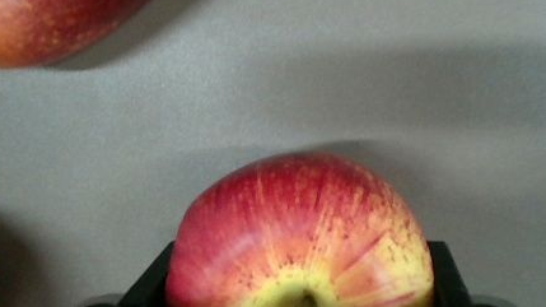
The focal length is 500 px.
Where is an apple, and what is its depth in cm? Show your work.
Pixel: (301, 277)
Opposite edges: (169, 271), (432, 271)
Size in pixels = 432 − 169 = 263 px
True size ≈ 6.5 cm
Depth = focal length × true size / size in pixels = 500 × 6.5 / 263 = 12.4 cm
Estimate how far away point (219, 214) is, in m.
0.12
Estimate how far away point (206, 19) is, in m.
0.18
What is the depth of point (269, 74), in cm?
18.0
